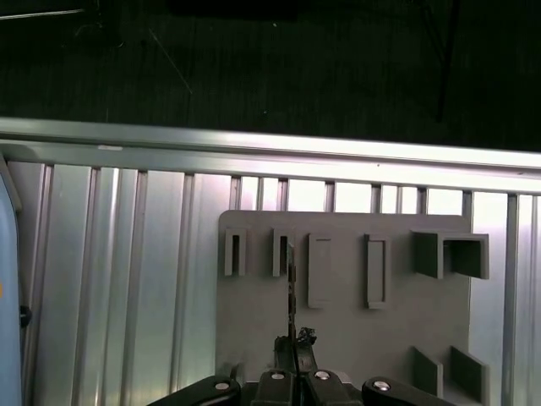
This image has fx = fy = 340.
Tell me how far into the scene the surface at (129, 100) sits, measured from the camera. Its depth is about 109.7cm.
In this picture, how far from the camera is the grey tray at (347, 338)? Looks like 27.1cm.
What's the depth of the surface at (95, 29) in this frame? The surface at (95, 29) sits about 109.8cm away.
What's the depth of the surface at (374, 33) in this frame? 112.2cm, roughly.
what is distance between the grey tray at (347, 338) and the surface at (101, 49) My estimate is 121.1cm.
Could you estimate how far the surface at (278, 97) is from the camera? 110.6cm or so.
